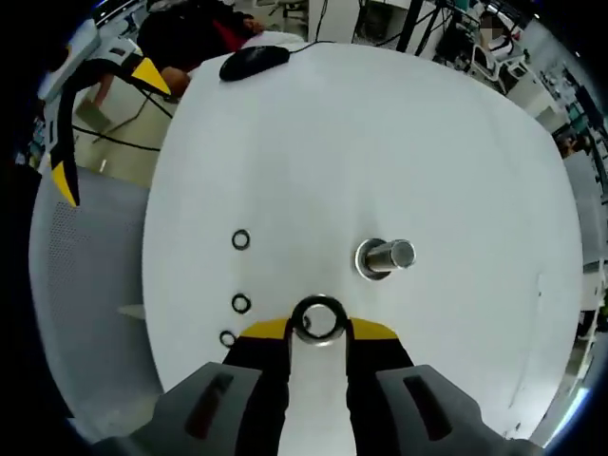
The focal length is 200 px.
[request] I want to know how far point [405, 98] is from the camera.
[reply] 21.5cm
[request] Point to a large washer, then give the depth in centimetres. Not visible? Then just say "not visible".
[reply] [318, 318], 16.5cm
